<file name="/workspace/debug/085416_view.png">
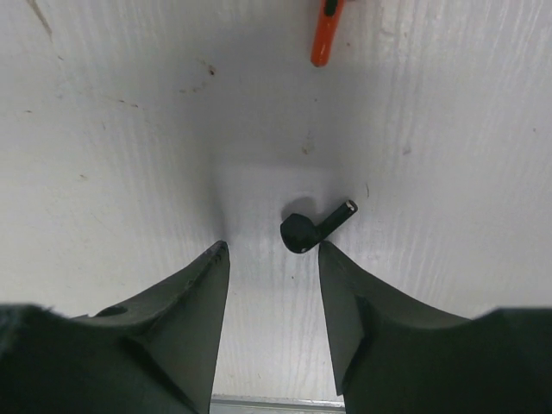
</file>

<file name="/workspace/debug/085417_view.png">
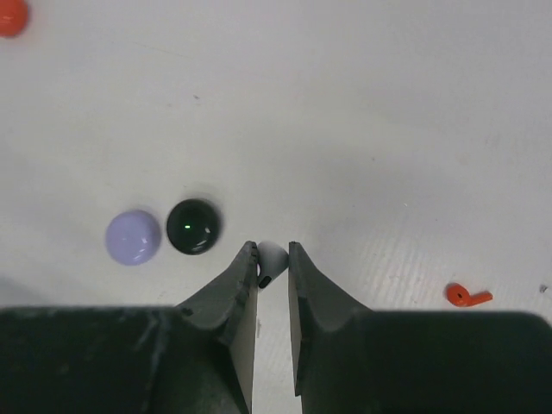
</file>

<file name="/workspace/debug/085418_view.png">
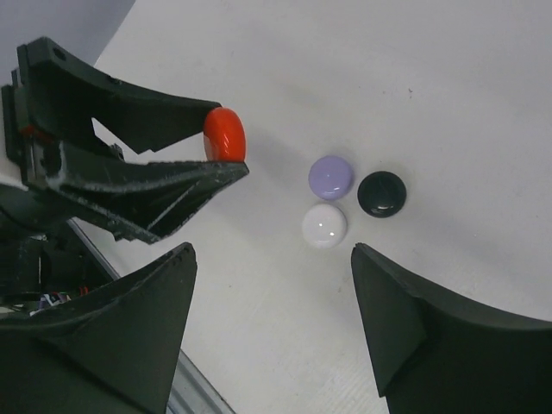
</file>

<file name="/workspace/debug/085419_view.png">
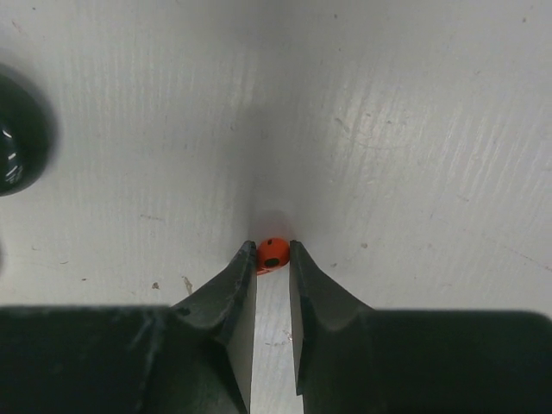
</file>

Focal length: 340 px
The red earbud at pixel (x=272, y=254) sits 5.7 inches from the camera.
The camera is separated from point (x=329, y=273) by 6.2 inches.
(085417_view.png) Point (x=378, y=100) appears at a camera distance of 11.1 inches.
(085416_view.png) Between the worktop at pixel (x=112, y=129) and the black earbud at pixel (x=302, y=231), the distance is 3.3 inches.
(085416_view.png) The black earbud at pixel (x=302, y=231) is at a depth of 5.5 inches.
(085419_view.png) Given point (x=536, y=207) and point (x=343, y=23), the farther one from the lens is point (x=536, y=207).
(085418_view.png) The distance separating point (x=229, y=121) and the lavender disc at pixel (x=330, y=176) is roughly 6.5 inches.
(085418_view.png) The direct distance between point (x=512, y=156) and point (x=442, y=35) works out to 6.0 inches.
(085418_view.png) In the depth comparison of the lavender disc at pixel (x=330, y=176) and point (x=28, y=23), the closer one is the lavender disc at pixel (x=330, y=176).
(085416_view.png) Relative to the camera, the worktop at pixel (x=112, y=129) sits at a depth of 5.0 inches.
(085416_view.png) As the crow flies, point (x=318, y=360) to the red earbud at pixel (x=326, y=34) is 6.9 inches.
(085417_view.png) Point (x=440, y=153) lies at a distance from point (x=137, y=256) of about 10.7 inches.
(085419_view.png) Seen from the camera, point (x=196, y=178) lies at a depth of 5.6 inches.
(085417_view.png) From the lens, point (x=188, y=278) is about 12.0 inches away.
